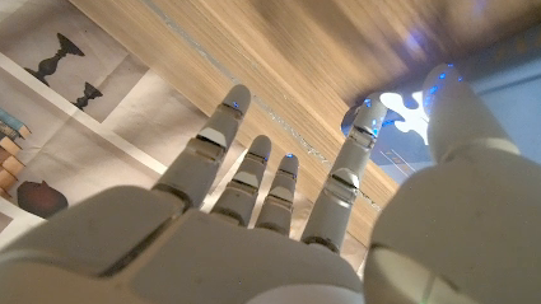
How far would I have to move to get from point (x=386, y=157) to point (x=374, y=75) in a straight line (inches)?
2.3 inches
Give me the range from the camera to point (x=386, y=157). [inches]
8.1 inches
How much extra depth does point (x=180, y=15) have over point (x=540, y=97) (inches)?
7.9 inches
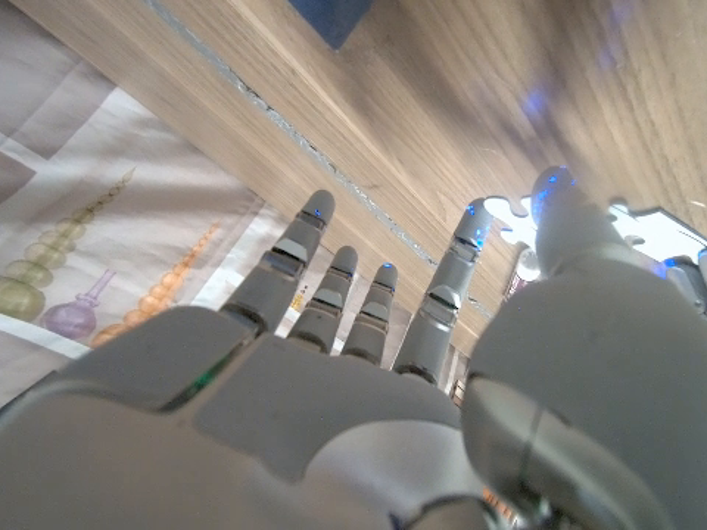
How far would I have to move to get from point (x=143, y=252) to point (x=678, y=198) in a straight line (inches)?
20.9 inches
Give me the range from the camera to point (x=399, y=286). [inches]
20.5 inches
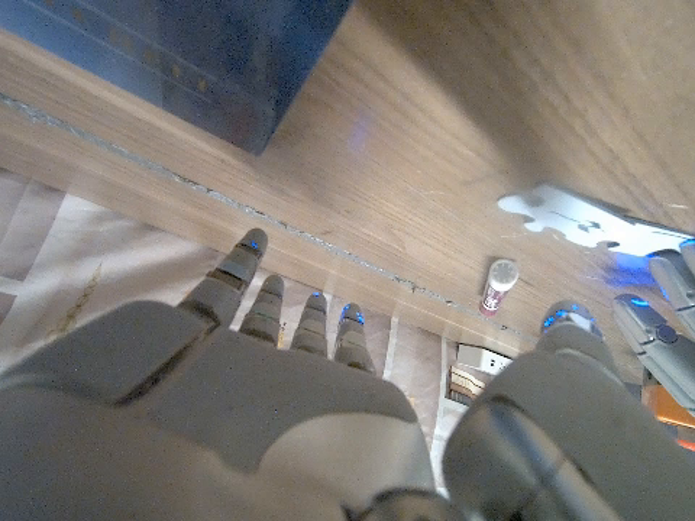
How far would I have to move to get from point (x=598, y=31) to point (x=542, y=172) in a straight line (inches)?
2.3 inches
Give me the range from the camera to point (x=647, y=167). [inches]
4.4 inches
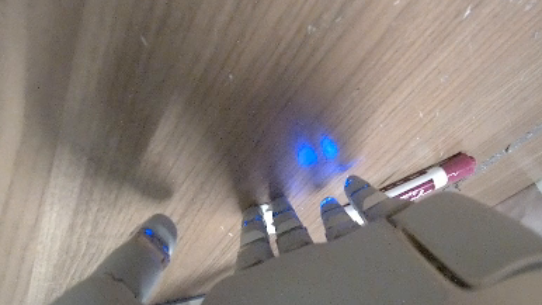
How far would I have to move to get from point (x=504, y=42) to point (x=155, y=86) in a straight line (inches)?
6.7 inches
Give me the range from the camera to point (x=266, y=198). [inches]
8.5 inches
